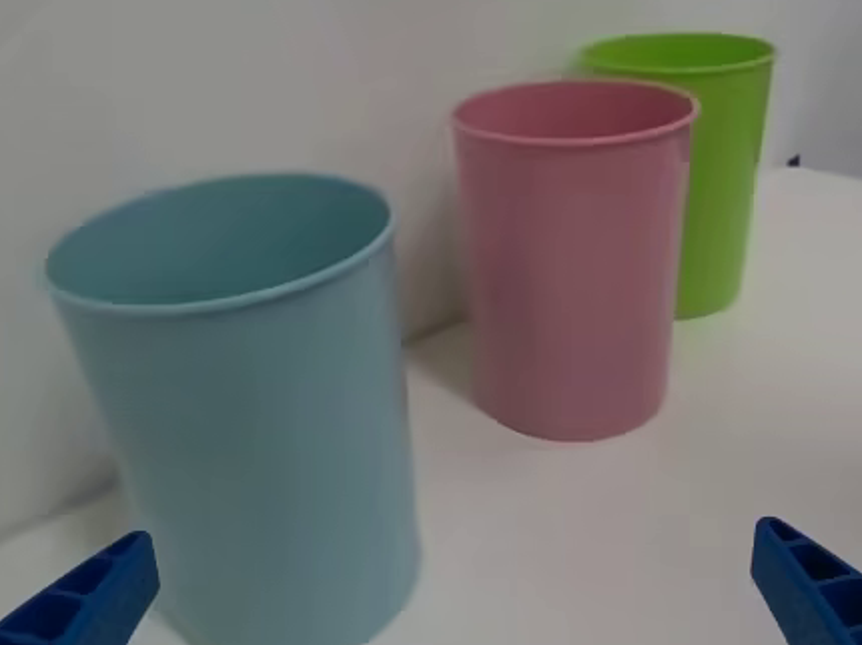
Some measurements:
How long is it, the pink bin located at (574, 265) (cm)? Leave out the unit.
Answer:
26.8
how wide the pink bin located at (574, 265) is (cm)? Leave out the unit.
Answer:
14.3
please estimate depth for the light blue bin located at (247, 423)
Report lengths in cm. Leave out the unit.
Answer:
33.0
